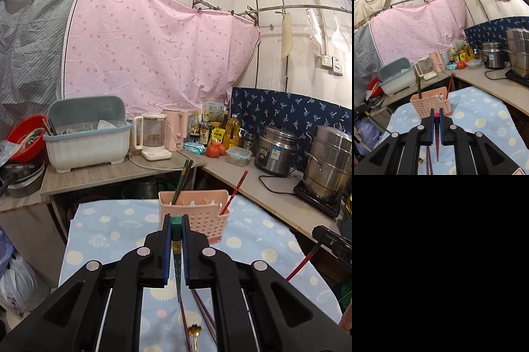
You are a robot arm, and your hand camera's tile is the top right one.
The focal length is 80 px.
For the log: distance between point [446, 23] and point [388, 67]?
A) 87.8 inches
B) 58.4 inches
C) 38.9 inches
C) 38.9 inches
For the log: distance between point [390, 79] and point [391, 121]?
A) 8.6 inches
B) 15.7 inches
B) 15.7 inches
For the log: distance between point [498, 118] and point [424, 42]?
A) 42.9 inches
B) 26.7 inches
A) 42.9 inches
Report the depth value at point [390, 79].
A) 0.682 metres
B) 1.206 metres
A) 0.682 metres
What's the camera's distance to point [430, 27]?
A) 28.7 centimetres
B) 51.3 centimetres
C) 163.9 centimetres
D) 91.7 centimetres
D) 91.7 centimetres
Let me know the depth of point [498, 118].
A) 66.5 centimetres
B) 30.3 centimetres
B) 30.3 centimetres
